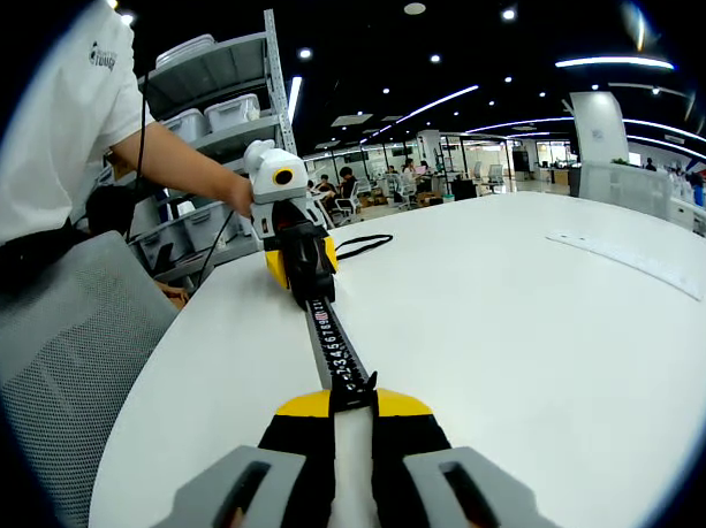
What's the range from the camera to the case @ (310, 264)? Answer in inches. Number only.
9
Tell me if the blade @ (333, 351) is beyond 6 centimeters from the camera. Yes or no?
yes
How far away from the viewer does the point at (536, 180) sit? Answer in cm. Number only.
488
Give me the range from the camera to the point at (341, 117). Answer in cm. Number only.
480
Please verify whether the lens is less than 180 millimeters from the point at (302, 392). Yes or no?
yes
